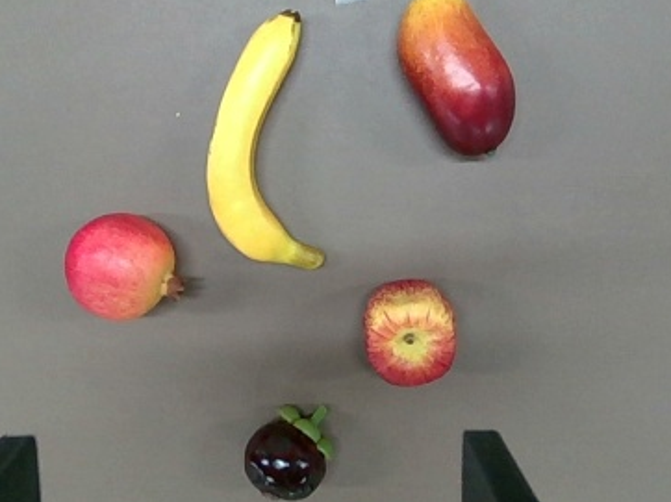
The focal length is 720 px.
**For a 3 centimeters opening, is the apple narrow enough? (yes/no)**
no

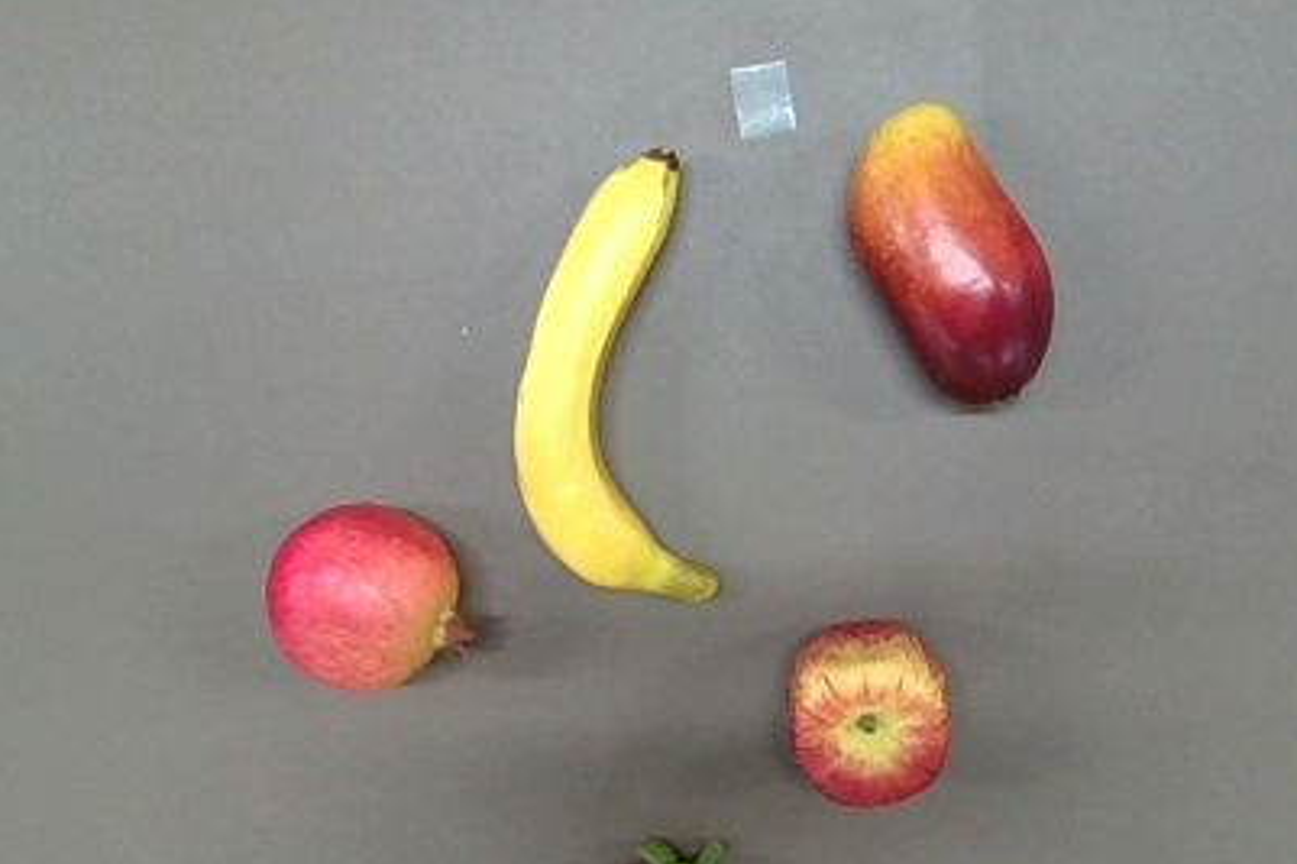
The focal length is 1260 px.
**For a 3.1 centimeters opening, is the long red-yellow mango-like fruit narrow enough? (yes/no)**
no

